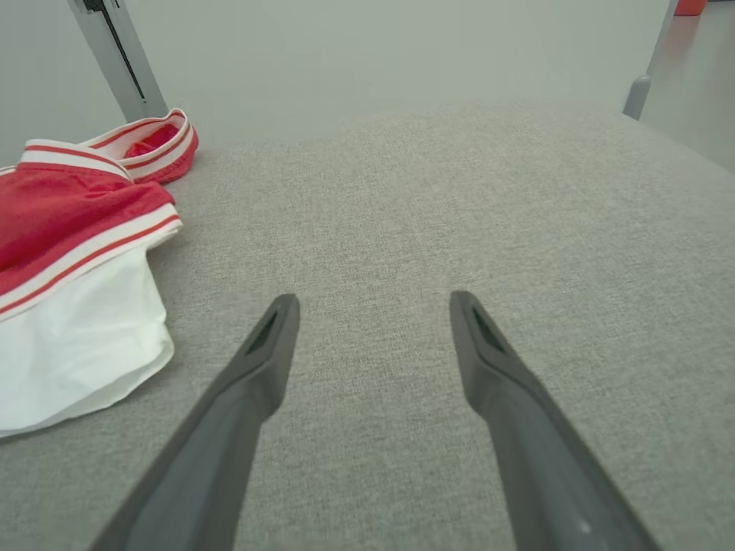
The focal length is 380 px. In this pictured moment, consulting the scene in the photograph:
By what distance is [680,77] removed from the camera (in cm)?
160.1

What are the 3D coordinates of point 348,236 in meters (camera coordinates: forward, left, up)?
(0.235, 0.012, 0.024)

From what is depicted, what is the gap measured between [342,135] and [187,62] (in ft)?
1.467

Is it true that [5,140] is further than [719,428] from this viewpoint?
Yes

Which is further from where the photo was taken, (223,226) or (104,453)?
(223,226)

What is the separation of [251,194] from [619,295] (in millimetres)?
240

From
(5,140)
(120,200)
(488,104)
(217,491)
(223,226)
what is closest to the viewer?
(217,491)

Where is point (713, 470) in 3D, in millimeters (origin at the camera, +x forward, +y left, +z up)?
(136, -128, -72)

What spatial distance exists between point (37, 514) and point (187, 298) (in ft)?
0.356

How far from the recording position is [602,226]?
230 millimetres

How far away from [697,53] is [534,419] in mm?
2678

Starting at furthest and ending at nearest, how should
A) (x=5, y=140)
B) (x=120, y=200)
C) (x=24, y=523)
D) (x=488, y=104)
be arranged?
(x=5, y=140) > (x=488, y=104) > (x=120, y=200) > (x=24, y=523)

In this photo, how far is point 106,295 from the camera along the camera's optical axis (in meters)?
0.174

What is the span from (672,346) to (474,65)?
70.7 centimetres

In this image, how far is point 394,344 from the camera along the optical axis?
177 millimetres

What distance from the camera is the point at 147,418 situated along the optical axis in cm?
15.8

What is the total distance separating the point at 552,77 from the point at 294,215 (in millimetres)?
766

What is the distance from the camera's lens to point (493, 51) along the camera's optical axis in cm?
71.3

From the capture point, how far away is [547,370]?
0.166 m

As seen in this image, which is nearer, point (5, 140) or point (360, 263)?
point (360, 263)

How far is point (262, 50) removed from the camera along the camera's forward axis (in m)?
0.630

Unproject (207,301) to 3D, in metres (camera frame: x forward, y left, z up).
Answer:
(0.201, 0.086, -0.014)

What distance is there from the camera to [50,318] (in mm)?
169
